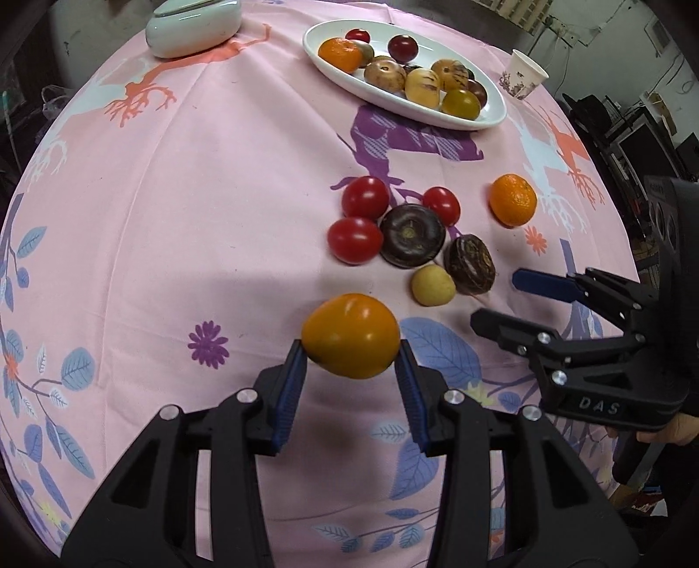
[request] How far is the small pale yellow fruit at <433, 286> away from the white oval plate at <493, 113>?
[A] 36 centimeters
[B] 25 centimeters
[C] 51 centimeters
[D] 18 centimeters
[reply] B
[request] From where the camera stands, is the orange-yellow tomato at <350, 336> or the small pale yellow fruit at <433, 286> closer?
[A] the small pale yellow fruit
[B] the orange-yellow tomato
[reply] B
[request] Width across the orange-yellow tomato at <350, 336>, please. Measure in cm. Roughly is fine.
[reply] 4 centimeters.
